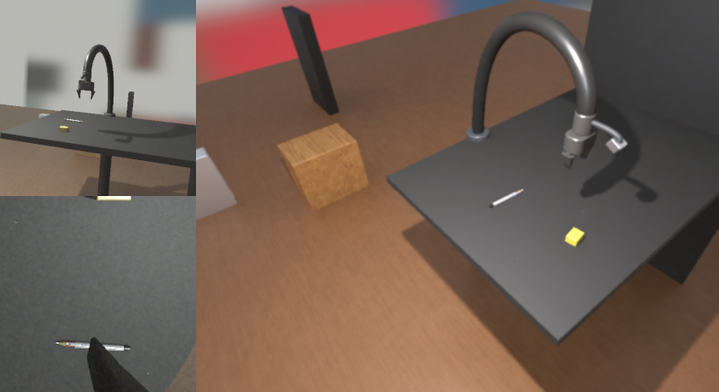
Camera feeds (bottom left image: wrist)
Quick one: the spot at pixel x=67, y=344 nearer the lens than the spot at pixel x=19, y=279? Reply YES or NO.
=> NO
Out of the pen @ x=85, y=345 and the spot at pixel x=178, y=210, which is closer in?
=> The spot at pixel x=178, y=210
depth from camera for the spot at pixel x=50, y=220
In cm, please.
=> 23.7 centimeters
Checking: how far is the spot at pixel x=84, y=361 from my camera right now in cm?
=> 36.4 centimeters
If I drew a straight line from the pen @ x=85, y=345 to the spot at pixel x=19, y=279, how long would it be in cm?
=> 14.7 centimeters
